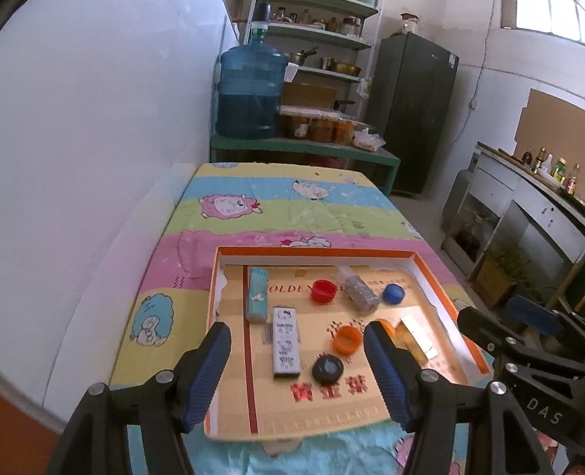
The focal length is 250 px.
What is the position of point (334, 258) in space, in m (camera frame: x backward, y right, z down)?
(-0.350, 0.059, 0.029)

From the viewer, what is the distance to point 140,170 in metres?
0.29

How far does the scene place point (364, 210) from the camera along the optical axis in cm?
54.2

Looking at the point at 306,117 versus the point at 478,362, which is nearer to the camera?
the point at 478,362

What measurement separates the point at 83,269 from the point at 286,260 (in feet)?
0.81

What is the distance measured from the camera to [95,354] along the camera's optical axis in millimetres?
162

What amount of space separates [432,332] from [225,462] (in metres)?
0.28

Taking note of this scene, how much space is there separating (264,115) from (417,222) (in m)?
1.41

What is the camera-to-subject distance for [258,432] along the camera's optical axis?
16.2 cm

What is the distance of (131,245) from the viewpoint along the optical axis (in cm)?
27.2

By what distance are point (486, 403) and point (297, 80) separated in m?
2.33

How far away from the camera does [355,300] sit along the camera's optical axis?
295 millimetres

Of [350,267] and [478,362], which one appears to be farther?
[350,267]

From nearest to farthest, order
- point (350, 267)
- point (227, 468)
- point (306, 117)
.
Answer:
point (227, 468) → point (350, 267) → point (306, 117)

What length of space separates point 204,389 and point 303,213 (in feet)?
1.38

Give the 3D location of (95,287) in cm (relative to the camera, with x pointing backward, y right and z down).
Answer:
(-18.3, -18.9, 4.3)

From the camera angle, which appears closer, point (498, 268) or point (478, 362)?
point (478, 362)

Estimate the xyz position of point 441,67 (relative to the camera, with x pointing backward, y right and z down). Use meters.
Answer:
(-1.453, 1.203, -1.452)

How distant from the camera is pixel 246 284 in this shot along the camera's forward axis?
309mm

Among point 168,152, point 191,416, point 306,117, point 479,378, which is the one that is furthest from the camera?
point 306,117

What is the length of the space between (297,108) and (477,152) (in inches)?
55.51

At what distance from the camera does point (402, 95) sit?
163.1cm

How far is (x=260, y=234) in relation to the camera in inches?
15.85
